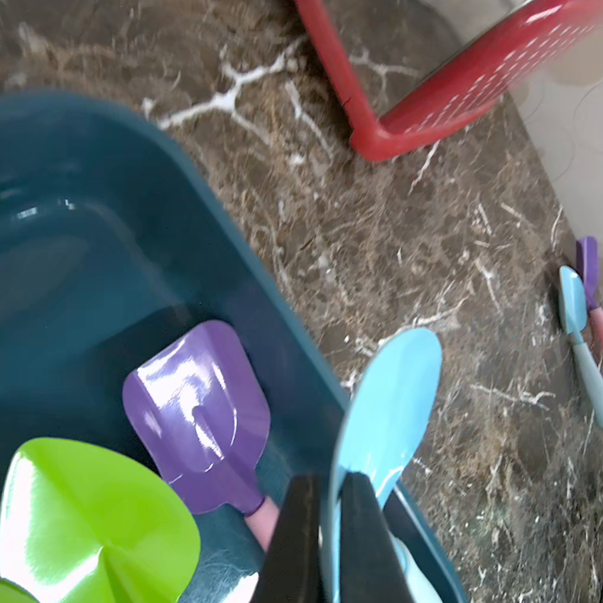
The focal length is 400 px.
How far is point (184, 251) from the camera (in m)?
0.213
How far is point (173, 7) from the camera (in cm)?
28.6
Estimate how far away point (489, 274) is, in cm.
46.3
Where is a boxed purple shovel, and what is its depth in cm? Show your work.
Location: (201, 410)
Edges: (159, 473), (269, 418)
Apparent size = √((269 - 159)² + (473 - 418)²) = 123 px
True size ≈ 6.5 cm
Depth = focal length · true size / apparent size = 400 · 6.5 / 123 = 21.1 cm
